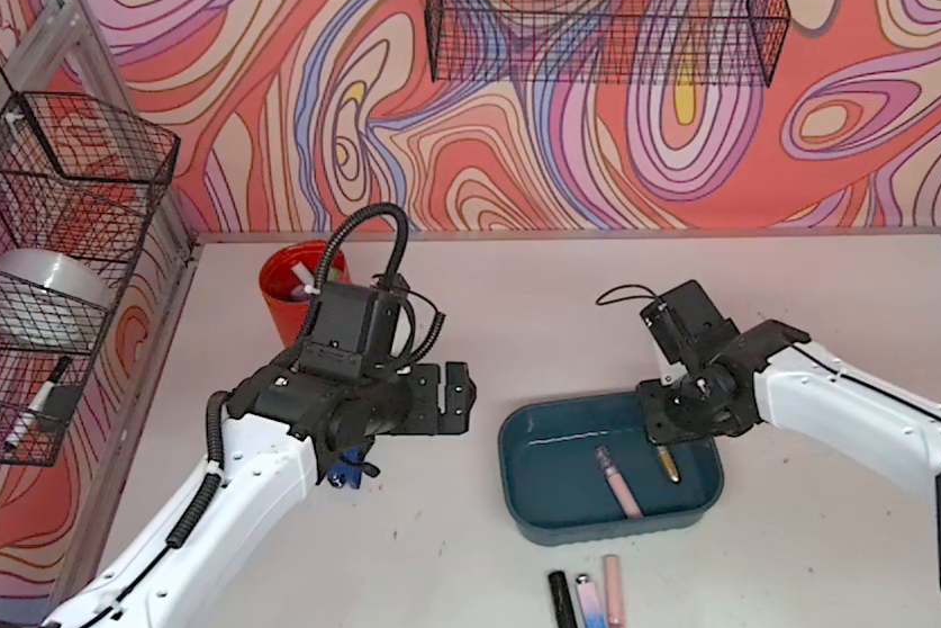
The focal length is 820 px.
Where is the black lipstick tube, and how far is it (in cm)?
(567, 620), 85.8 cm
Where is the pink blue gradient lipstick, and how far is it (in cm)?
(596, 620), 85.7 cm
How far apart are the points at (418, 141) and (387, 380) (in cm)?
52.5
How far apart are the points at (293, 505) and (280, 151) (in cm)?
72.0
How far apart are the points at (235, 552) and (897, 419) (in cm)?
43.9
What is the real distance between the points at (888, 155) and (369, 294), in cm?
85.1
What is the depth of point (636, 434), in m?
1.000
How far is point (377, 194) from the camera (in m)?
1.211
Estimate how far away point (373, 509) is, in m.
0.962
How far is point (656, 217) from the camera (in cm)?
125.7
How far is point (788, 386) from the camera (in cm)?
63.0
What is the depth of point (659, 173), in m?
1.194
